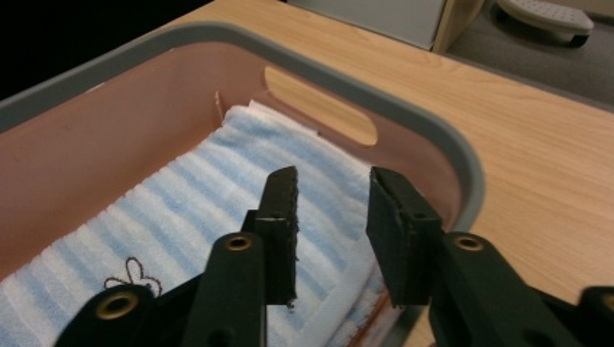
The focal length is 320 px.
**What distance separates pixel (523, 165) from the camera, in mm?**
229 mm or so.

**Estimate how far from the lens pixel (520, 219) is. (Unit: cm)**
Roughly 20.2 cm from the viewpoint.

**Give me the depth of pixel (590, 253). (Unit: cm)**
Its depth is about 18.6 cm.

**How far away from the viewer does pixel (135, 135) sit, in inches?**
7.9 in or so.

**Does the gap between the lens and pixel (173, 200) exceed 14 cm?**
yes

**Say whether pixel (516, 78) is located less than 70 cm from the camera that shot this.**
no

